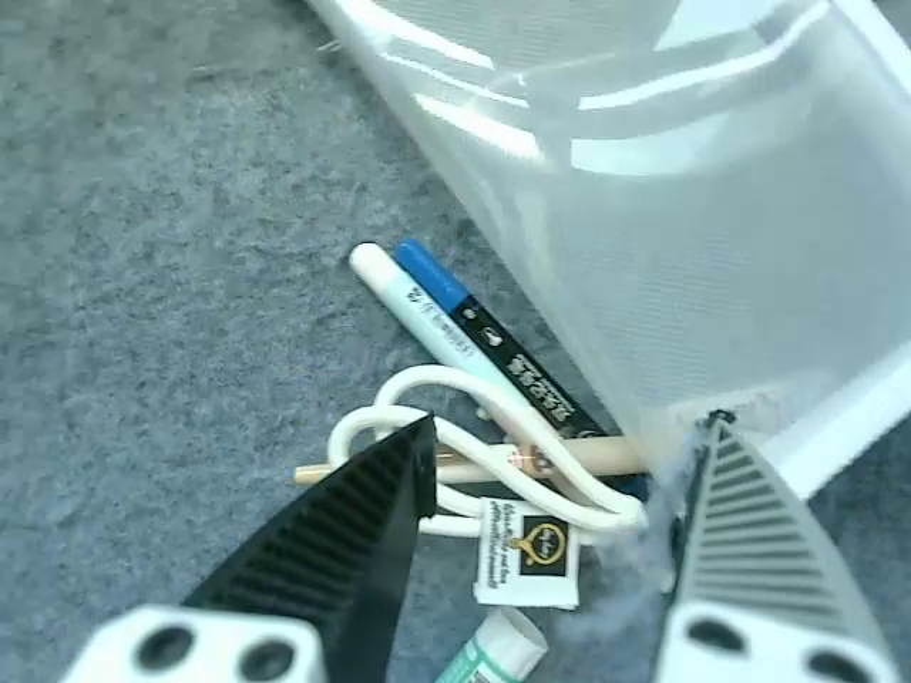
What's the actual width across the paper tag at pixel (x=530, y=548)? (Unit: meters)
The paper tag at pixel (x=530, y=548): about 0.028 m.
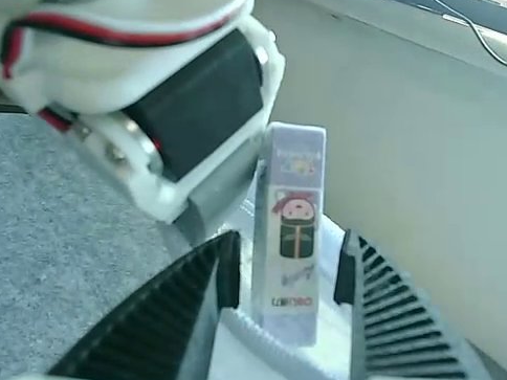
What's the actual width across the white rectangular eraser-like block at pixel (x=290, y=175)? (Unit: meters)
The white rectangular eraser-like block at pixel (x=290, y=175): about 0.018 m.
